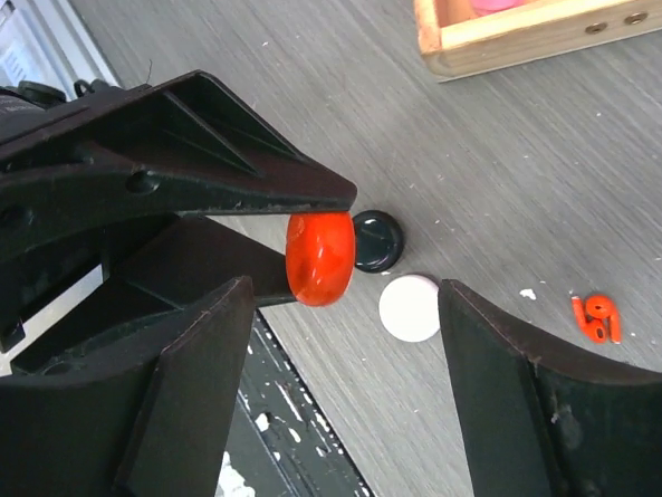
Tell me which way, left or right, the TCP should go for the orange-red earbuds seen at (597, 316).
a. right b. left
a
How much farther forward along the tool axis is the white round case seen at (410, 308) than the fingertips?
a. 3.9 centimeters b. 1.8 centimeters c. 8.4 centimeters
c
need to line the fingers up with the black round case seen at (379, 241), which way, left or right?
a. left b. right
b
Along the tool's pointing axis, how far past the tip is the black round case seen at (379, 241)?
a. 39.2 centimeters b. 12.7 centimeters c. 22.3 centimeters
b
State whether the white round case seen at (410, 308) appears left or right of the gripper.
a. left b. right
b
